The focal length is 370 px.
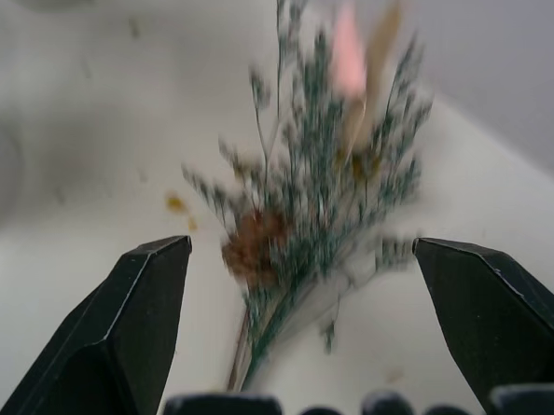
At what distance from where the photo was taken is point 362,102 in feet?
0.571

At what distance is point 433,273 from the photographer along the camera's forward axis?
0.312ft

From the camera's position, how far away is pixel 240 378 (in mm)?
182

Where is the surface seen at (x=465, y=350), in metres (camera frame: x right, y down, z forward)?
(0.042, 0.031, 0.080)

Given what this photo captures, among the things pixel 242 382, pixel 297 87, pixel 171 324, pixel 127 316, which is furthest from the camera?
pixel 297 87

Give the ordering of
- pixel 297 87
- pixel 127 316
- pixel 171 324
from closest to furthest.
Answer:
1. pixel 127 316
2. pixel 171 324
3. pixel 297 87

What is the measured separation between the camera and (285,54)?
0.248 meters

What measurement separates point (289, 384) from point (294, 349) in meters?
0.017

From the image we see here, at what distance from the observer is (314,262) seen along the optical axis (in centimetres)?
18.3

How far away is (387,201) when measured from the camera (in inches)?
8.60

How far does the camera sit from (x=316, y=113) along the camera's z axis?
8.69 inches

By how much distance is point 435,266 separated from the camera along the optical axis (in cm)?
9.4

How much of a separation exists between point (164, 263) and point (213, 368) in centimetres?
12.1

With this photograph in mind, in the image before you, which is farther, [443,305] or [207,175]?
[207,175]

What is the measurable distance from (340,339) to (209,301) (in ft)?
0.237

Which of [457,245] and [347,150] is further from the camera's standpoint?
[347,150]

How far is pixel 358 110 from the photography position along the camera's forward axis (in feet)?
0.584

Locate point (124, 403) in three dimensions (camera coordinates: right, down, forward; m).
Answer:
(-0.026, 0.033, 0.061)

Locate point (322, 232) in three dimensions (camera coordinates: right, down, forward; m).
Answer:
(0.023, 0.013, 0.189)

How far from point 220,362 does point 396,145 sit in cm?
16.4

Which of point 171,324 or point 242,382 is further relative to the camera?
point 242,382

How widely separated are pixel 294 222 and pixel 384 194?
0.066 metres
